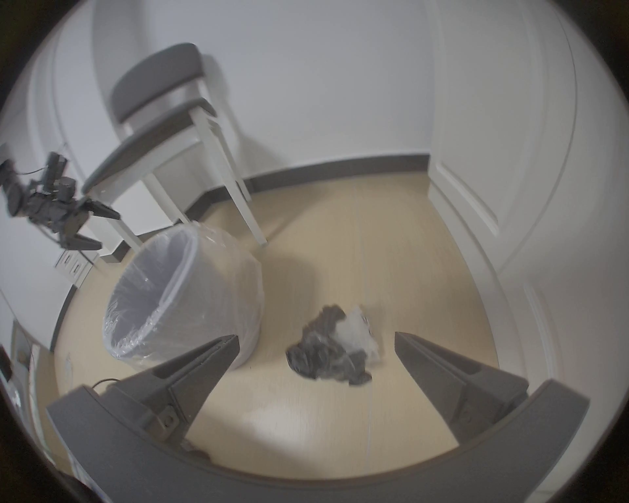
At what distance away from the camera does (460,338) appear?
0.794ft

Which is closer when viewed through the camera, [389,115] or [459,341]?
[459,341]

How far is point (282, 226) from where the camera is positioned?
1.901ft

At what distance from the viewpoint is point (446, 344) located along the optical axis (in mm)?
245

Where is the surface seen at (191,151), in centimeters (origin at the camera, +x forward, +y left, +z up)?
(65.3, 61.0, 49.8)

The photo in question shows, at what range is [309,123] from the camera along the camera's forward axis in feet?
1.875

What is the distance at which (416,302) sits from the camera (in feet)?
1.039

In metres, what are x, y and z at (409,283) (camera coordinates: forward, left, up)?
(0.348, -0.213, -0.071)

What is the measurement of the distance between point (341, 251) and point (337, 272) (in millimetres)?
66

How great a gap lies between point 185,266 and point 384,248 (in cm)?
42.3

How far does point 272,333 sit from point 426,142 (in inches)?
34.03

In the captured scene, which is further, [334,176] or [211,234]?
[334,176]

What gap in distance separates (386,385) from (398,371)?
3.3 cm

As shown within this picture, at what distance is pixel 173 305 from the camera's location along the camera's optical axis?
14.3cm

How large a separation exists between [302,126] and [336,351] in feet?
2.412

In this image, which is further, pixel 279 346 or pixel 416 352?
pixel 279 346

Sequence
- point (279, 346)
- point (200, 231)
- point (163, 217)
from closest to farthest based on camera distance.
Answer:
point (200, 231), point (279, 346), point (163, 217)

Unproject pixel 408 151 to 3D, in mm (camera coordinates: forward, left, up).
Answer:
(596, -394, 422)

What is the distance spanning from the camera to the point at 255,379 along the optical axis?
27.9 cm

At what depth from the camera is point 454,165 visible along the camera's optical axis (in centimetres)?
31.2

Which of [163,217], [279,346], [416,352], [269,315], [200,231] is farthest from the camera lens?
[163,217]

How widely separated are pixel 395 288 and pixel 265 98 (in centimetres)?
77.4

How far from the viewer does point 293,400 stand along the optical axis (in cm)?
24.4
